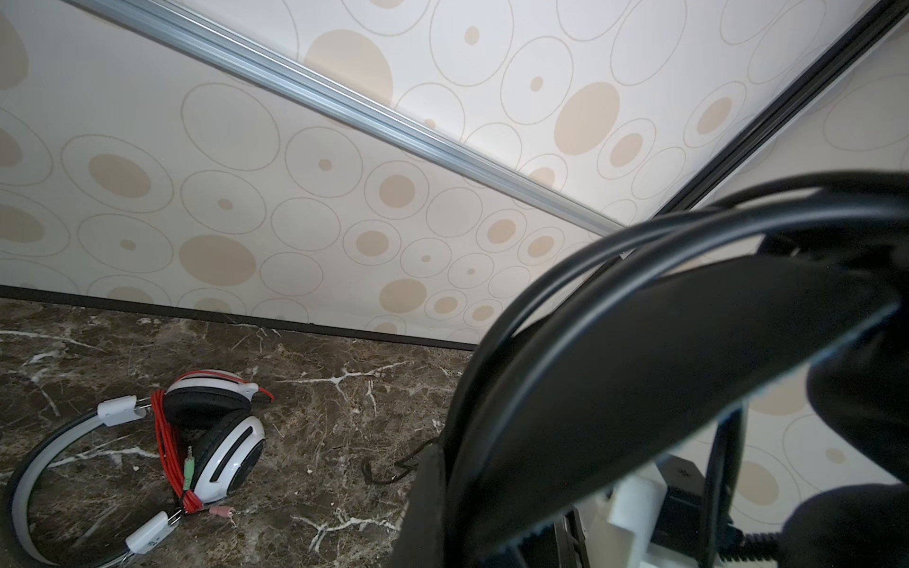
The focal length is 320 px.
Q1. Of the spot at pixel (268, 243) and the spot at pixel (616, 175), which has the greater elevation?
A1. the spot at pixel (616, 175)

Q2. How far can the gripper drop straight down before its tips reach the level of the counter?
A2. ~0.474 m

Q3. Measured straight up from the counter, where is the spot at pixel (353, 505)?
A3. ~0.000 m

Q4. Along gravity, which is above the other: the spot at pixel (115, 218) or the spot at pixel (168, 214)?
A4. the spot at pixel (168, 214)

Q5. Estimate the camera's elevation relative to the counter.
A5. ~0.562 m

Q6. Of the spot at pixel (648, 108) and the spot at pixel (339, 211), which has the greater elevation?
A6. the spot at pixel (648, 108)

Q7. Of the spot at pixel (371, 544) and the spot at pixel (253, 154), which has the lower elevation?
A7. the spot at pixel (371, 544)

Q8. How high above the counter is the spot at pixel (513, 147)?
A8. ~0.455 m

